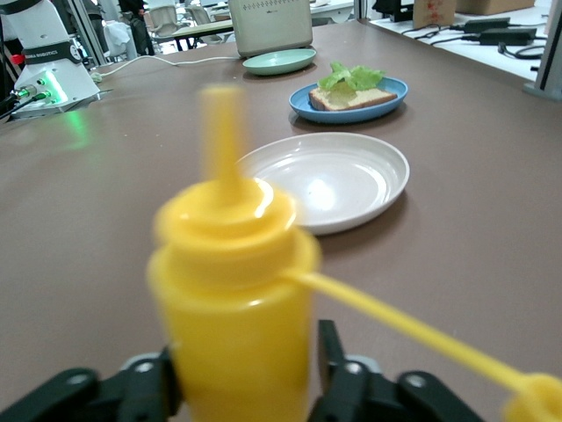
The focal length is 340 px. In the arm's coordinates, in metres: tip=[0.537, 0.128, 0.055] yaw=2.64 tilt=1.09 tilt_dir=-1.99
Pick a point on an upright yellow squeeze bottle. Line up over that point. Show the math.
Upright yellow squeeze bottle: at (233, 299)
Going straight down, the gripper lands at: (260, 336)
Offset right in the image ≈ 0.004 m
Offset up in the image ≈ -0.028 m (as if seen from straight overhead; perspective puts the point's pixel above the landing spot)
Image right, in the arm's axes = (cos(yaw), sin(yaw)) = (cos(2.64), sin(2.64)) = (-0.877, 0.481)
Image up, in the arm's axes = (-sin(yaw), cos(yaw)) = (-0.481, -0.877)
Move = offset right * image right + offset up * image up = 0.004 * (-0.877, 0.481) + (-0.028) * (-0.481, -0.877) = (0.010, 0.026) m
New position = tip + move = (0.537, 0.128) + (0.010, 0.026) = (0.547, 0.154) m
Length of the move = sqrt(0.010^2 + 0.026^2) = 0.028 m
Lined up before moving (within 0.02 m)? 0.028 >= 0.02, so no
